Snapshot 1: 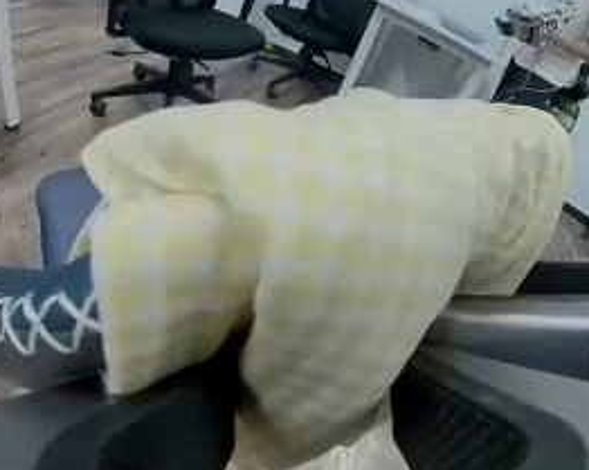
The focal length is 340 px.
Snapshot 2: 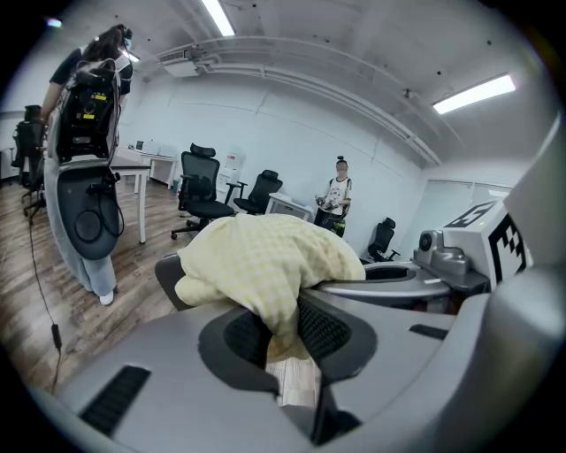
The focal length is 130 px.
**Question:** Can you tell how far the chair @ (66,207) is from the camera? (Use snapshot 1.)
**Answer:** about 48 cm

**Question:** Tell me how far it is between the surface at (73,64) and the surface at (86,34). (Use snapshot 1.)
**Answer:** about 40 cm

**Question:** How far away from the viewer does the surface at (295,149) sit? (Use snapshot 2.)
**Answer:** about 223 cm

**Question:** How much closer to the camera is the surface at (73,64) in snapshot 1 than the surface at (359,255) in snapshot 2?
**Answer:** 125 cm

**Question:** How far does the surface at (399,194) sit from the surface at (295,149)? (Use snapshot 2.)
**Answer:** about 236 cm

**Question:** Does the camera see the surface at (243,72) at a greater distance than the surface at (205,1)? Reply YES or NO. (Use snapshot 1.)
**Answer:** YES

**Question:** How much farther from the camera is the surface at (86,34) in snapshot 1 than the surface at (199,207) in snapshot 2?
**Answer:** 40 cm

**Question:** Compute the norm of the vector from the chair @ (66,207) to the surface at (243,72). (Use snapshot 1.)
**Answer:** about 167 cm

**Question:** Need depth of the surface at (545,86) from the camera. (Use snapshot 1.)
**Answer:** about 107 cm

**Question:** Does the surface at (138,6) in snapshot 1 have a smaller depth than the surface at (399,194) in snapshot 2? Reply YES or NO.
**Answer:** YES

